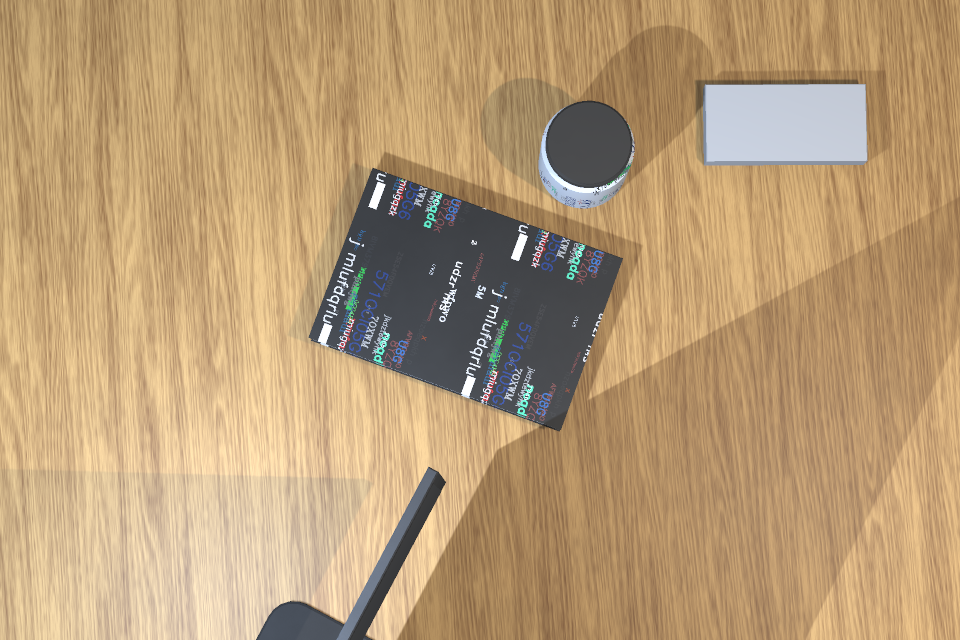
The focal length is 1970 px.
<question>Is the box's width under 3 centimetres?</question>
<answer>no</answer>
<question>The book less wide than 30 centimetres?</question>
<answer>yes</answer>
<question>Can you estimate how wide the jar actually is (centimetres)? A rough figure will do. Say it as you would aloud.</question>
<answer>eight centimetres</answer>
